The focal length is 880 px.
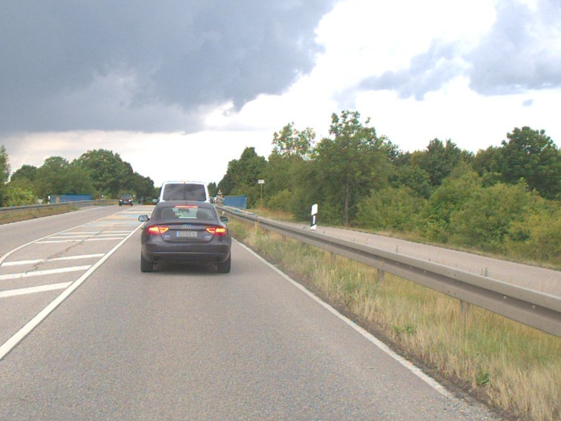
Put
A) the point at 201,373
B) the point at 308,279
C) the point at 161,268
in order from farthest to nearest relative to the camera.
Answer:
the point at 161,268 > the point at 308,279 > the point at 201,373

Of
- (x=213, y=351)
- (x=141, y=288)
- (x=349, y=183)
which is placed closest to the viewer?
(x=213, y=351)

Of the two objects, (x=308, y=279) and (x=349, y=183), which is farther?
(x=349, y=183)

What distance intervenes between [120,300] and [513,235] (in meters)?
14.8

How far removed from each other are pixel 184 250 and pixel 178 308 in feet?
16.1

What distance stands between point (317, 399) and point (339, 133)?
136 feet

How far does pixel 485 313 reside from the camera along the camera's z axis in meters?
8.56

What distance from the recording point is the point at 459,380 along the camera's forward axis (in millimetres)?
7569

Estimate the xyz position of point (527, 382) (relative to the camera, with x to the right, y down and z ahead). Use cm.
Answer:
(181, 121, 670)

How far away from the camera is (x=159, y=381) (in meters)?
7.23

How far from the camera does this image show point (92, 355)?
27.5 feet

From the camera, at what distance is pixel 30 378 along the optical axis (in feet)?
23.7

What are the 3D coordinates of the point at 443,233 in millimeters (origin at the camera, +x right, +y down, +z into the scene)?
(5861, 792, 32680)

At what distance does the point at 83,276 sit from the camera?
16.2 m

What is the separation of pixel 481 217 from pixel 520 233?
1.36 meters

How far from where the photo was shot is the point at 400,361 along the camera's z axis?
848 centimetres

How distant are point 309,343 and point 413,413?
2993mm

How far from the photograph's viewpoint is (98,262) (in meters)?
19.5

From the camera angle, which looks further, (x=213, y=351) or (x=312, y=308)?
(x=312, y=308)

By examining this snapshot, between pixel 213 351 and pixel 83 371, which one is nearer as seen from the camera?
pixel 83 371

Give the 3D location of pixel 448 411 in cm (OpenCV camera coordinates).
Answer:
(119, 137, 645)

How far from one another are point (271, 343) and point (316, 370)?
4.96 ft

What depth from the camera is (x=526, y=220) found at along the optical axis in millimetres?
24892
